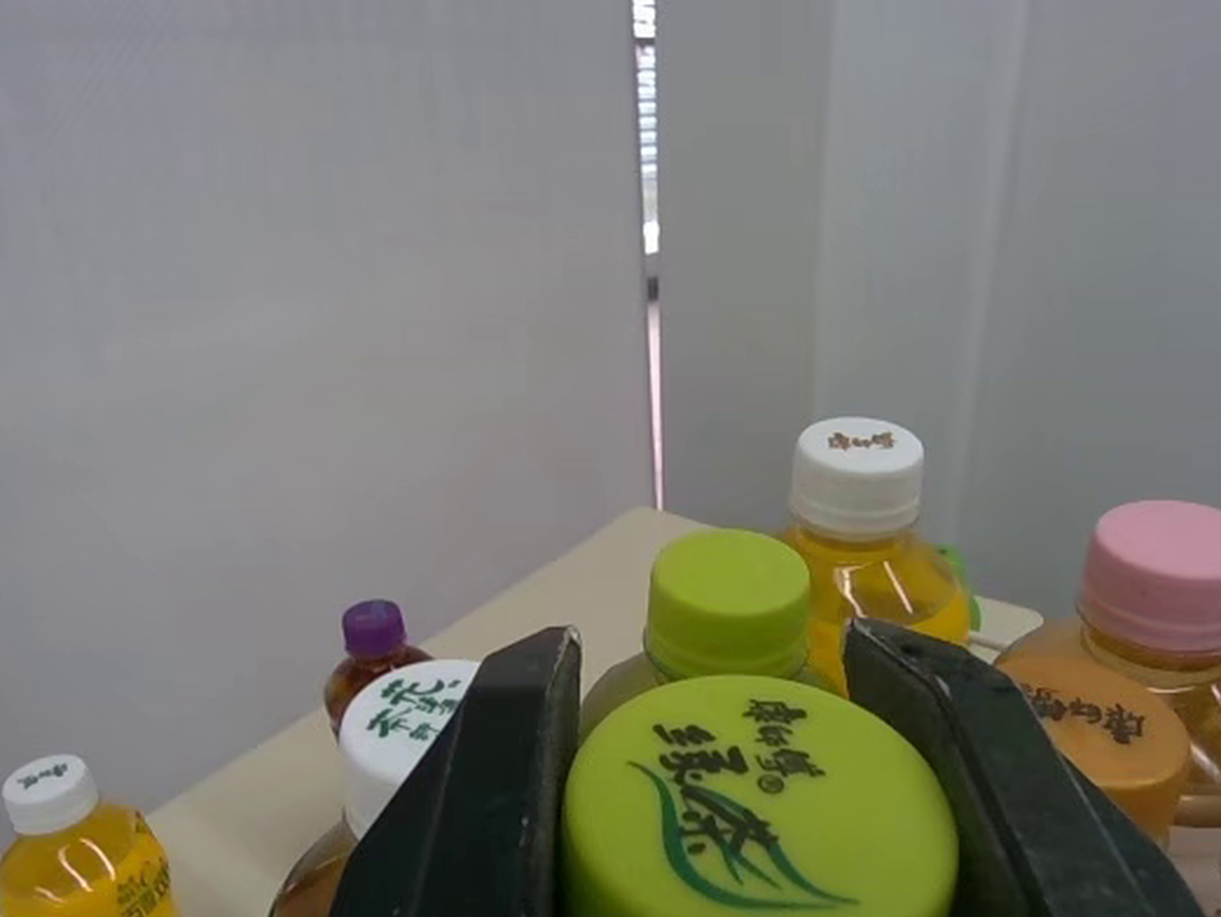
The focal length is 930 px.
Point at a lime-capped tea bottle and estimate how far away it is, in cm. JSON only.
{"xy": [763, 852], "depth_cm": 6.6}
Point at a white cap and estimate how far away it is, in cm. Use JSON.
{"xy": [857, 466], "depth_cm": 19.9}
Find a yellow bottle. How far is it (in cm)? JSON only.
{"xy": [87, 911], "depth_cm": 35.2}
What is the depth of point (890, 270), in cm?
88.5
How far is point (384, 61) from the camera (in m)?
0.69
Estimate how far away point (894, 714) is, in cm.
8.5
